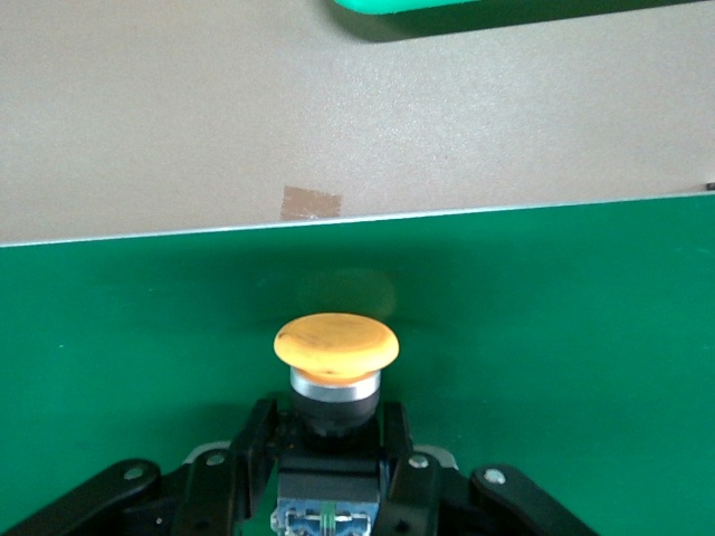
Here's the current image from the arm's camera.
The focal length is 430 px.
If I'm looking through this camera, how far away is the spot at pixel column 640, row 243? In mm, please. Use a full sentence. The distance from the camera to the spot at pixel column 640, row 243 is 142 mm.
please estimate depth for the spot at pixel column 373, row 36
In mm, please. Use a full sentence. The distance from the camera to the spot at pixel column 373, row 36 is 202 mm.
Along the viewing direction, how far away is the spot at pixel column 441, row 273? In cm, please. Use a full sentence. The estimated depth of the spot at pixel column 441, row 273 from the camera is 14.7 cm.
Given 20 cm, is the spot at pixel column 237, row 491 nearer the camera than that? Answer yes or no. yes
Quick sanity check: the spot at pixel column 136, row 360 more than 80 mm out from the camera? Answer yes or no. yes
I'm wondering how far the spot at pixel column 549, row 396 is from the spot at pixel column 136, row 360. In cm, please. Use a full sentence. Going straight from the spot at pixel column 136, row 360 to the spot at pixel column 549, row 396 covers 15.1 cm.
